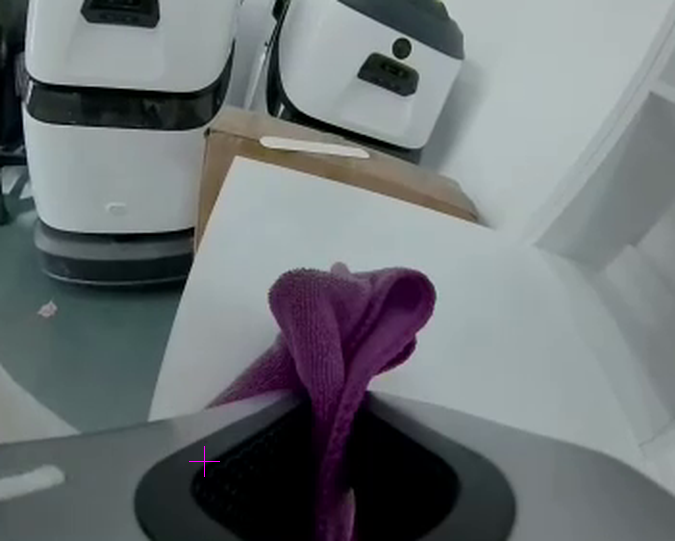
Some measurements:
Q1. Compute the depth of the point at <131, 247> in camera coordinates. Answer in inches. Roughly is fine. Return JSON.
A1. {"estimate_in": 30}

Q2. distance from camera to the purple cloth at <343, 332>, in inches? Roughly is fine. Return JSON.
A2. {"estimate_in": 4}

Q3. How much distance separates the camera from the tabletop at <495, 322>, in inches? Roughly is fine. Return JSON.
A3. {"estimate_in": 9}

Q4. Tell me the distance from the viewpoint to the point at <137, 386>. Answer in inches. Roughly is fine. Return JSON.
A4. {"estimate_in": 28}

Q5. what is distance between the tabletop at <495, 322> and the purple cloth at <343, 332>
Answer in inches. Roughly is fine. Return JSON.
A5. {"estimate_in": 7}

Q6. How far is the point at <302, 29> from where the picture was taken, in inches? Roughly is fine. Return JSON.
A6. {"estimate_in": 23}

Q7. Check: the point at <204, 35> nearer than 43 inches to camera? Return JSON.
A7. {"estimate": true}

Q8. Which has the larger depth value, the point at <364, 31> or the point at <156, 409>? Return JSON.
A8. {"estimate": "point at <364, 31>"}

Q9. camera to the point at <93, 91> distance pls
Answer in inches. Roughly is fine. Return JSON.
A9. {"estimate_in": 18}

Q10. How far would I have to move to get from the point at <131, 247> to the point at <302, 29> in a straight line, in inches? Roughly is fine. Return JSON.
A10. {"estimate_in": 30}

